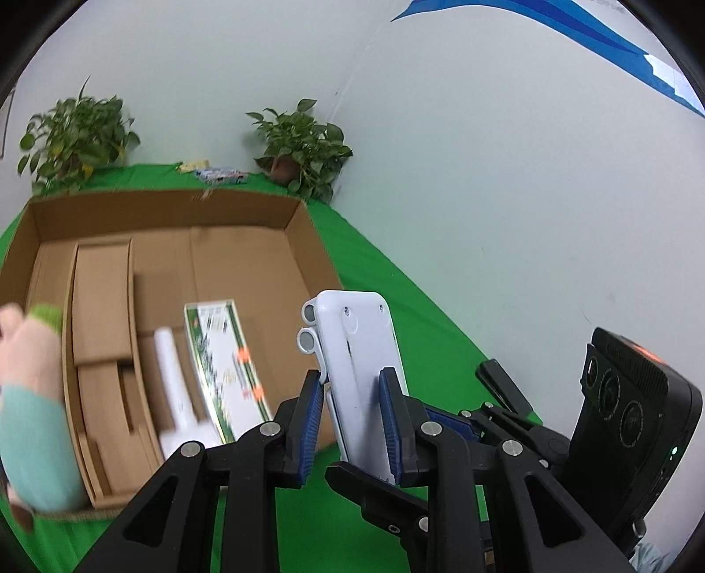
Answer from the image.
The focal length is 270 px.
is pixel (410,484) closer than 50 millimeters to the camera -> nope
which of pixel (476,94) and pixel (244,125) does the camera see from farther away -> pixel (244,125)
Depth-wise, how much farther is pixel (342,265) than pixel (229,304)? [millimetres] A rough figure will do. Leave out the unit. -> 378
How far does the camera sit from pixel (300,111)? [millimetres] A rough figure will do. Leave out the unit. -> 908
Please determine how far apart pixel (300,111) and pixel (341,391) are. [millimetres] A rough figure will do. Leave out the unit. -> 1186
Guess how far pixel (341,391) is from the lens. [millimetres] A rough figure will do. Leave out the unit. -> 110
